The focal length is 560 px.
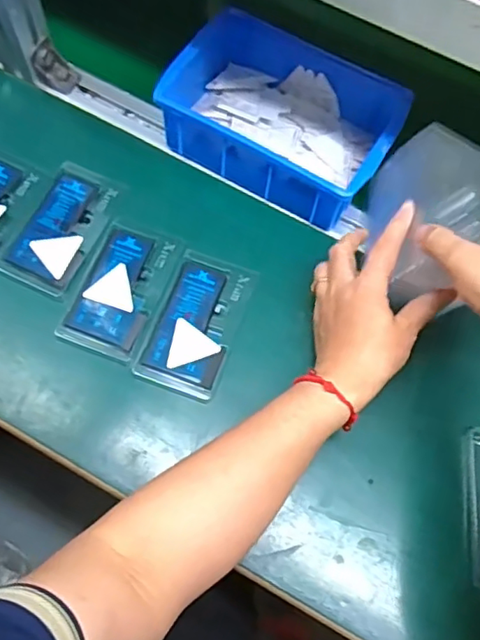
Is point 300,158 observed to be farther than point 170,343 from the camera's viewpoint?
Yes

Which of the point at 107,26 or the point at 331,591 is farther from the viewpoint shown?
the point at 107,26

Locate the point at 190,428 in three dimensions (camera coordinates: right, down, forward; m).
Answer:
(-0.041, 0.090, 0.454)

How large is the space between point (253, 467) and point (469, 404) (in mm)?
219

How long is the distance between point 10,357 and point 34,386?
33mm

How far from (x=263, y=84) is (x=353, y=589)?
469 mm

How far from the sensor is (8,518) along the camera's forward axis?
1.110m

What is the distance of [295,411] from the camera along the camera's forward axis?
15.87 inches

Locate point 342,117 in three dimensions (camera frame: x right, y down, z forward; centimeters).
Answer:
(9.7, -19.2, 57.0)

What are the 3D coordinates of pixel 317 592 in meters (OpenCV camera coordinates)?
(0.059, 0.208, 0.410)

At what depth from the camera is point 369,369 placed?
412 millimetres

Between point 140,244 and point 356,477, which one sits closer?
point 356,477

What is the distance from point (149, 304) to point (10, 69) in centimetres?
29.0

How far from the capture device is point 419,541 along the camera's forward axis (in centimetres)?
46.5

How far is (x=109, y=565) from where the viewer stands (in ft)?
1.138

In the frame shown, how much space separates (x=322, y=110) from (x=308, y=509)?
0.378 m

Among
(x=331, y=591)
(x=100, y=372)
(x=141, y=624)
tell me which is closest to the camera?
(x=141, y=624)

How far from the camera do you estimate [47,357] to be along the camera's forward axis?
467 millimetres

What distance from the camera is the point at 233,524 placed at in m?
0.385

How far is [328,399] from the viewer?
0.407 metres

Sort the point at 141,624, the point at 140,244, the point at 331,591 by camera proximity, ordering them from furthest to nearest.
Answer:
the point at 140,244
the point at 331,591
the point at 141,624

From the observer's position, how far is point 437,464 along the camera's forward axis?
489 mm

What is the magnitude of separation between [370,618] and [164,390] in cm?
23.9
